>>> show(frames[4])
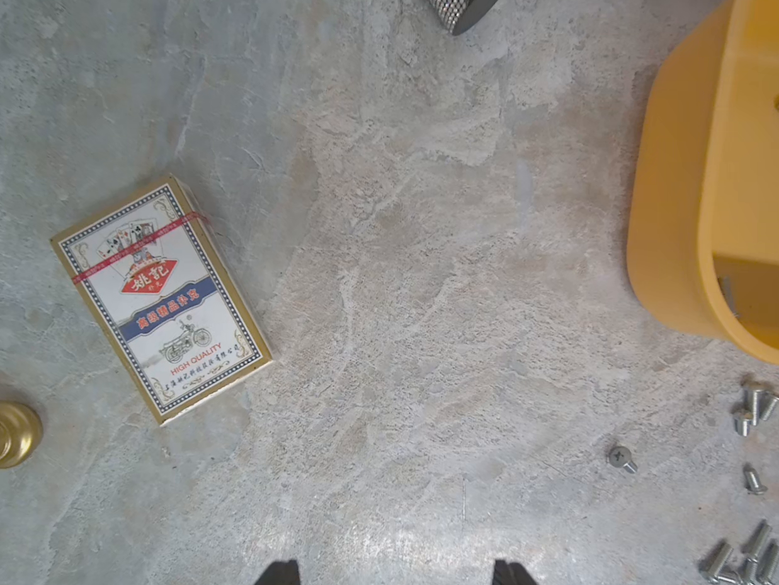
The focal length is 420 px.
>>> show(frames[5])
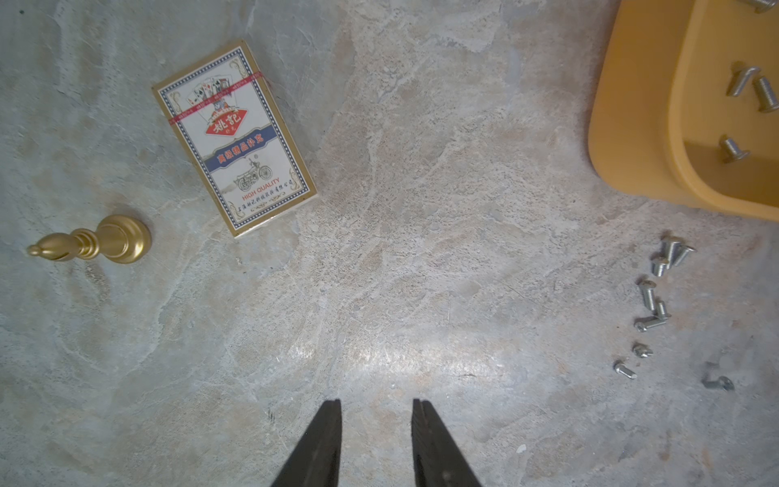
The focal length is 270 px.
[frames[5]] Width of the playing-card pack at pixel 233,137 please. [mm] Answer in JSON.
{"estimate_mm": 53}
